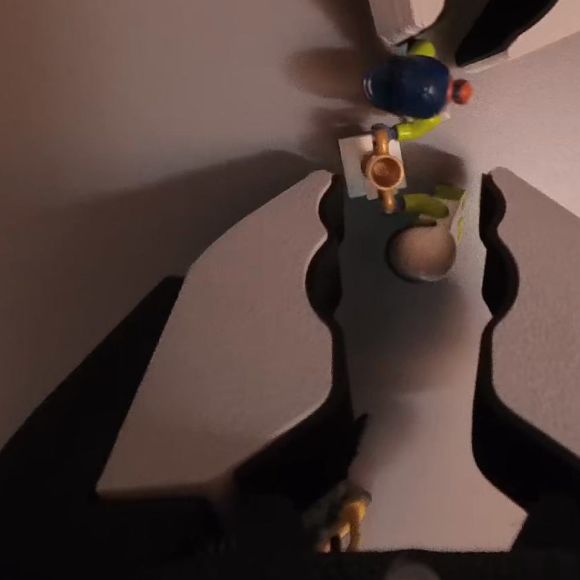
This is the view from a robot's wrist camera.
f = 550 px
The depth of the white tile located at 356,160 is 13 cm.
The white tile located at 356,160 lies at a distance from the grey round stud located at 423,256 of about 3 cm.
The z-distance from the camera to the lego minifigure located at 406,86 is 10 cm.
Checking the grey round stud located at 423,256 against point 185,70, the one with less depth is the grey round stud located at 423,256.
